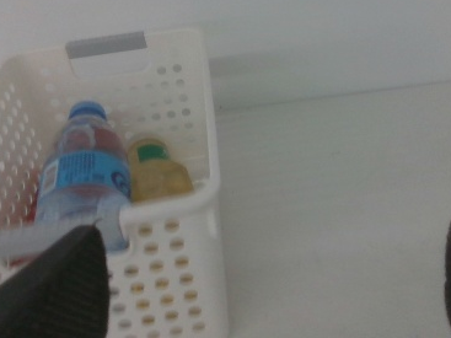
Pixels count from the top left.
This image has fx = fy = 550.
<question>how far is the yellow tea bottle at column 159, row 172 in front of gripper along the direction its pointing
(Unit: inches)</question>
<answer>12.7 inches or so.</answer>
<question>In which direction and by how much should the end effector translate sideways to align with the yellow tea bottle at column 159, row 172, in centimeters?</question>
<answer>Roughly 8.9 centimeters left for the yellow tea bottle at column 159, row 172.</answer>
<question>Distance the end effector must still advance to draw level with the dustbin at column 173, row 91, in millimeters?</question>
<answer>That'd be 405 millimeters.</answer>
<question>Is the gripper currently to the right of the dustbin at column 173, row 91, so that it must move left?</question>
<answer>yep</answer>
